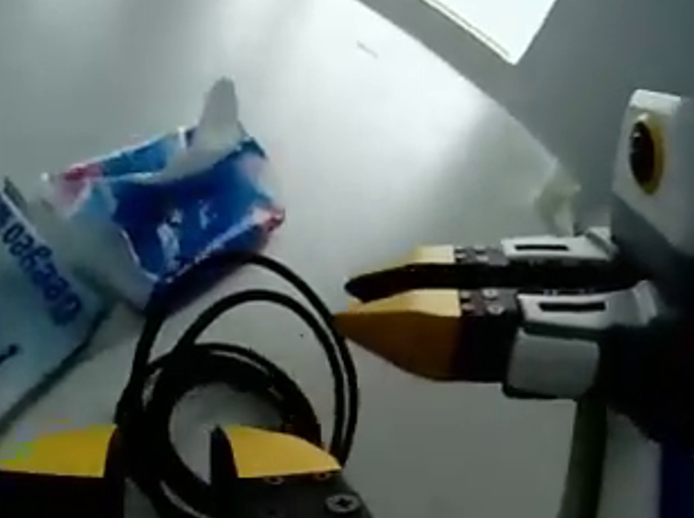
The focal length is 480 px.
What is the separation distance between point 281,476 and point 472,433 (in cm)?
25.5

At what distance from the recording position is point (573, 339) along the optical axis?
149mm

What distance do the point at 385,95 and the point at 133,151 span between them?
0.477 metres

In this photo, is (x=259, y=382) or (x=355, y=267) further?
(x=355, y=267)

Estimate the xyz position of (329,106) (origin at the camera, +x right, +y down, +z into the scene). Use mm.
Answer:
(-16, -173, 532)

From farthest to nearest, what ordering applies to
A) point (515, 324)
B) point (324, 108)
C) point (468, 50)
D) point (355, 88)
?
1. point (468, 50)
2. point (355, 88)
3. point (324, 108)
4. point (515, 324)

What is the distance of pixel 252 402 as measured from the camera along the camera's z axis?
9.04 inches

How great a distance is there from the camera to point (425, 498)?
25.4 cm

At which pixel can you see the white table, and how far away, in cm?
[34,16], 34.9 cm

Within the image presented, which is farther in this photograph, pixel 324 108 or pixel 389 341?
pixel 324 108

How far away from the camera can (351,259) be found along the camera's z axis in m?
0.355

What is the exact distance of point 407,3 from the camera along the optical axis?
2005 mm

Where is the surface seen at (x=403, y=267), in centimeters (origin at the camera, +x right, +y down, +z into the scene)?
(2.3, 0.4, 19.4)

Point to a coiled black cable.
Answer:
(241, 380)

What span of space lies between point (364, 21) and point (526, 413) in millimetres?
954

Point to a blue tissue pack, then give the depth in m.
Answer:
[167,193], 0.234 m

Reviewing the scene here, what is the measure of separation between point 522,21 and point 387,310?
2.085 metres

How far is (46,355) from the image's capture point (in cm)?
17.2

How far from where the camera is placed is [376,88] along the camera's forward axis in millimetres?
673

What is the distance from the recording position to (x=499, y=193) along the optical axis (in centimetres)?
66.2
